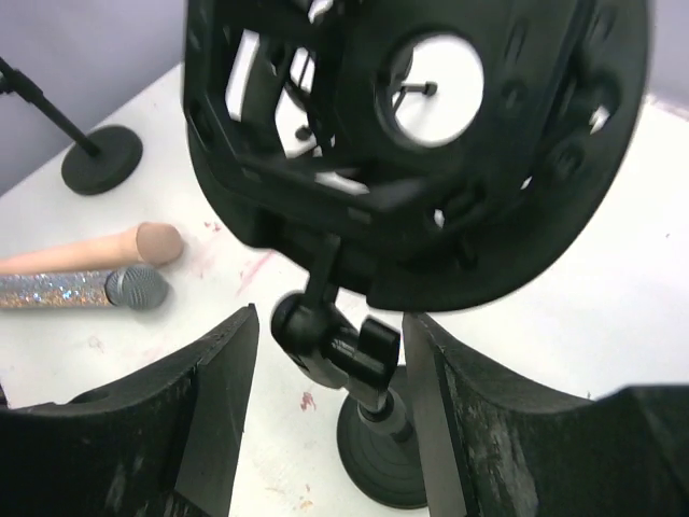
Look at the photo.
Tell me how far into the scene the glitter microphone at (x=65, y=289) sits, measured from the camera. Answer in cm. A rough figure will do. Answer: 45 centimeters
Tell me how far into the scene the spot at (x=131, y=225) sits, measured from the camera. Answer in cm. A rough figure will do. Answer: 52 centimeters
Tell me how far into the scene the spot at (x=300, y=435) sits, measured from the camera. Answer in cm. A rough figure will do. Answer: 36 centimeters
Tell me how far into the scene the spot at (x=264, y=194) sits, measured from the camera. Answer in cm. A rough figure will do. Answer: 11 centimeters
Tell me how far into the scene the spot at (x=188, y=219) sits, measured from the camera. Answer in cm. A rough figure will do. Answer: 51 centimeters
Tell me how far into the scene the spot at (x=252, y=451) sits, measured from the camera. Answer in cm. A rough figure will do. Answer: 37 centimeters
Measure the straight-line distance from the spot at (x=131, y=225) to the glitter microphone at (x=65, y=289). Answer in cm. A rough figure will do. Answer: 11 centimeters
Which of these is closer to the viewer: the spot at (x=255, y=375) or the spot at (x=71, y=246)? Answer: the spot at (x=255, y=375)
